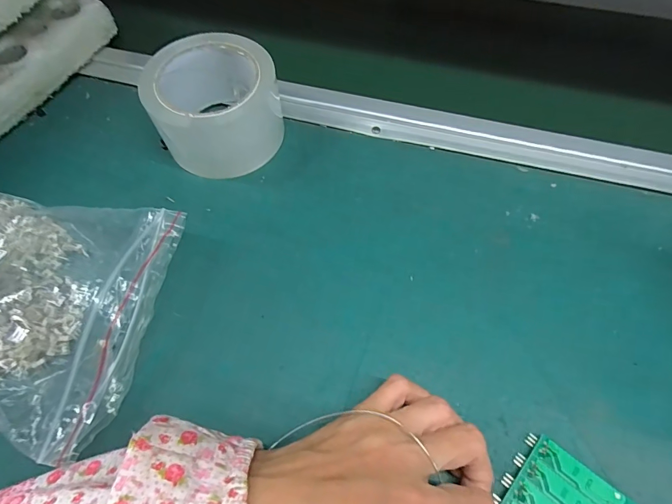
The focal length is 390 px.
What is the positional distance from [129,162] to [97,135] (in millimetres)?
55

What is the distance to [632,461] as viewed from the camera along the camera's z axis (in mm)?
233

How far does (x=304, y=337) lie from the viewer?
0.884ft

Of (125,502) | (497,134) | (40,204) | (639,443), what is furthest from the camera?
(497,134)

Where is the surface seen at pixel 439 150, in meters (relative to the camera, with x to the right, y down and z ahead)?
(0.093, -0.091, 0.353)

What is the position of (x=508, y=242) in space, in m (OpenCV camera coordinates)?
(0.134, -0.007, 0.305)

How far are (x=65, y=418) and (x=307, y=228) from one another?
0.646 feet

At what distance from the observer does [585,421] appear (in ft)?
0.798

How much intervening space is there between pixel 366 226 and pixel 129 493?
0.738ft

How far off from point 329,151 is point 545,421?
0.263 metres

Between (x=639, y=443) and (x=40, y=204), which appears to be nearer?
(x=639, y=443)

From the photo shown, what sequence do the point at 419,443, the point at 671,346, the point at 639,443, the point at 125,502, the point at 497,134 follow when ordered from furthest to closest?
the point at 497,134 → the point at 671,346 → the point at 639,443 → the point at 419,443 → the point at 125,502

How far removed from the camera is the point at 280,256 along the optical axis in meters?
0.304

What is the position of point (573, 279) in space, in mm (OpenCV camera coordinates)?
(174, 20, 288)

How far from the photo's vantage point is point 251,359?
10.29 inches

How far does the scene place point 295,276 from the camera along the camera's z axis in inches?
11.64

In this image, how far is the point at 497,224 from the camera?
0.313 m

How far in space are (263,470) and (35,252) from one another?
241mm

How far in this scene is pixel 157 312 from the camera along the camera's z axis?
261mm

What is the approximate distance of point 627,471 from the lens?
0.230 m

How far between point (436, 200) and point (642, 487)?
0.225 metres

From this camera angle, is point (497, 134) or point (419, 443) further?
point (497, 134)

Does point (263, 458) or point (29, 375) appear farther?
point (29, 375)
